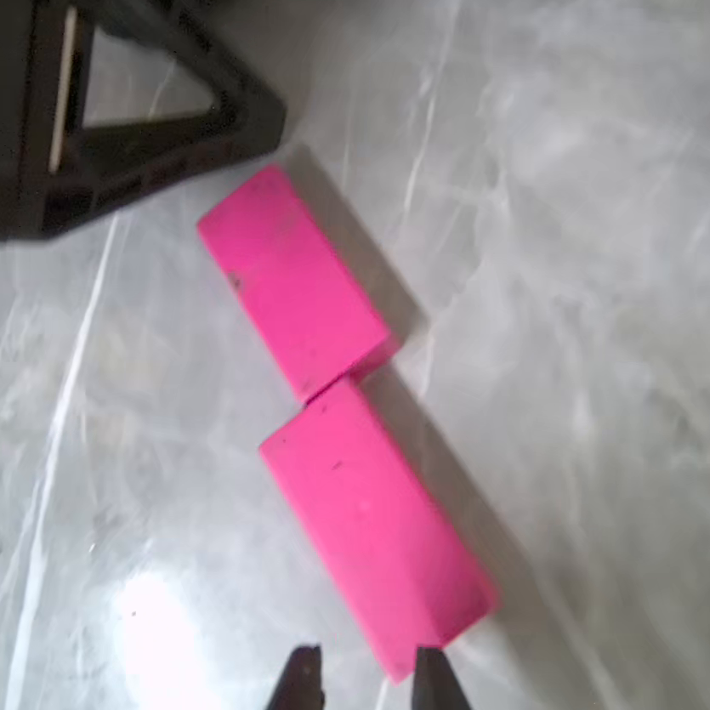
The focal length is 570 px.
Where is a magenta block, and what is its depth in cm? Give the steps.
Pixel: (412, 582)
Opposite edges: (324, 561), (426, 491)
Span in the image = sqrt((426 - 324)^2 + (561 - 491)^2) = 124 px
Actual span: about 2.8 cm
Depth = focal length * actual span / span in the image = 570 * 2.8 / 124 = 12.9 cm
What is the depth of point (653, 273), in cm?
14.6
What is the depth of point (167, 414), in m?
0.167
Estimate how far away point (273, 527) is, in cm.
15.3
